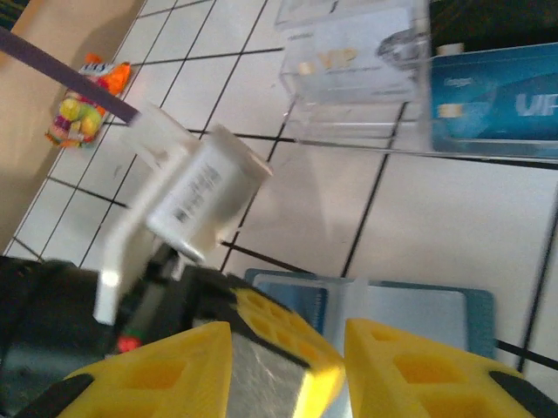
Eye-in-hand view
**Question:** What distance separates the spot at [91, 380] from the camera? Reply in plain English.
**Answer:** Somewhere near 6.3 centimeters.

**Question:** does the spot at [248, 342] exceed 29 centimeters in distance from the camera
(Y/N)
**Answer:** N

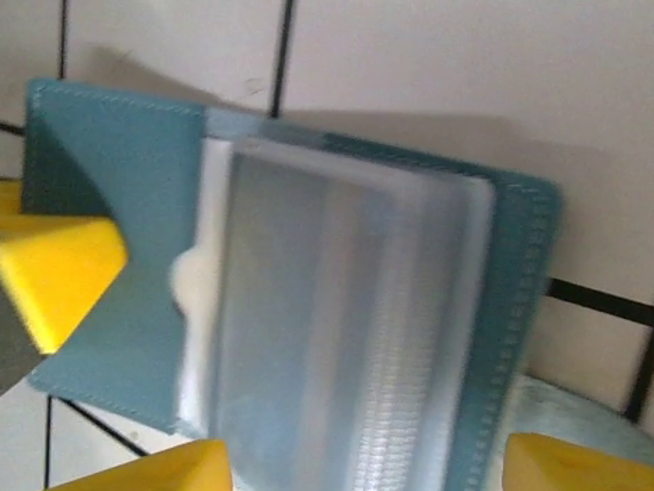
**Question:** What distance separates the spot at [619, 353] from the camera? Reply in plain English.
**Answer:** Somewhere near 10.3 centimeters.

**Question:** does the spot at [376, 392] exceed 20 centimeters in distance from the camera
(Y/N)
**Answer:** N

